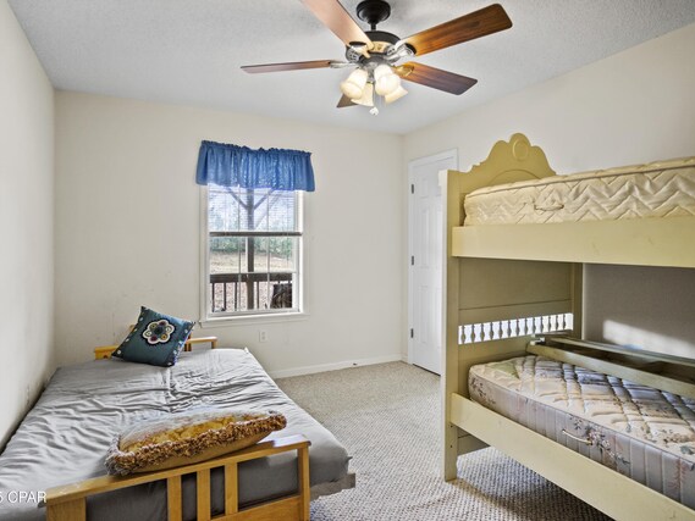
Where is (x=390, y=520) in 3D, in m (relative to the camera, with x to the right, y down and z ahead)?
(0.19, 1.16, 1.86)

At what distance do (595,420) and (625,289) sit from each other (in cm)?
137

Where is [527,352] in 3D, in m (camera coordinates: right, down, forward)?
(1.04, 0.53, 2.43)

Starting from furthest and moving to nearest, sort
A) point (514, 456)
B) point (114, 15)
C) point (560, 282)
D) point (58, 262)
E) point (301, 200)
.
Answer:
point (301, 200) > point (58, 262) > point (560, 282) > point (114, 15) > point (514, 456)

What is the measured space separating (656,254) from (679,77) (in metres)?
1.57

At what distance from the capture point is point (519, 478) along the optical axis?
86.3 inches

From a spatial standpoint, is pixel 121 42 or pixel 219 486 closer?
pixel 219 486

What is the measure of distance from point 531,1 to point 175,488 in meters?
2.56

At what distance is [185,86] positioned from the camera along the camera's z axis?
10.1ft

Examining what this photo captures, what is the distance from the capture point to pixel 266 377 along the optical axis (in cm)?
261

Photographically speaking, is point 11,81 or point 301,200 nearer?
point 11,81

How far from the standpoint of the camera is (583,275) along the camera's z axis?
2.73 m

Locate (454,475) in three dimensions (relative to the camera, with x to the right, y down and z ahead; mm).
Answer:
(566, 1131, 2203)

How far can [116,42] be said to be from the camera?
2.43 m

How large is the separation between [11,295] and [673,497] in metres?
2.87

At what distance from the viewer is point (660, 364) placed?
2079 millimetres

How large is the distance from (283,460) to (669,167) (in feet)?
5.54

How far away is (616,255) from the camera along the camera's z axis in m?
1.49

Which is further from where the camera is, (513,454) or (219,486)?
(513,454)

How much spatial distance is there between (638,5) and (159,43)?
8.33 ft

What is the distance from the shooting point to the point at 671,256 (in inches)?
52.3

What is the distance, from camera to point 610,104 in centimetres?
261

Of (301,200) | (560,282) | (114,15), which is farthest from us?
(301,200)
